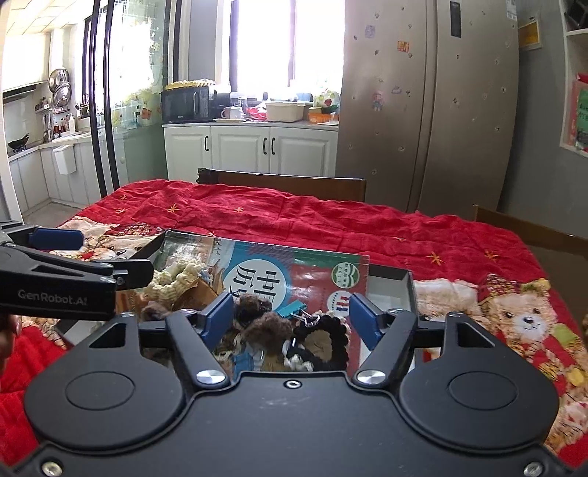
Q1. Could you estimate how far pixel (x=212, y=283) is from the camera? (Unit: millimeters) No need to be exact. Use a full sentence.
A1. Along the camera's viewing axis, pixel (x=212, y=283) is 294 mm out.

Q2. Is pixel (x=488, y=328) further back in the scene than pixel (x=311, y=61)? Yes or no?
A2. No.

Q3. How much distance separates the camera from pixel (x=247, y=207)? (Unit: millimeters) No need to be exact. Use a full sentence.
A3. The depth of pixel (x=247, y=207) is 492 mm.

Q4. How far is it from pixel (x=84, y=198) over to pixel (x=393, y=225)? (Unit: millimeters) No need to be exact. Use a full sentence.
A4. The distance from pixel (x=84, y=198) to pixel (x=393, y=225) is 2931 mm.

Q5. In this picture, how far from the camera is pixel (x=522, y=187)? (Unit: millimeters) No need to be exact. Use a full sentence.
A5. Looking through the camera, pixel (x=522, y=187) is about 963 mm away.

Q6. Camera distance of pixel (x=84, y=198)? (Unit: millimeters) No need to be exact. Use a full sentence.
A6. Pixel (x=84, y=198) appears at a camera distance of 2219 mm.

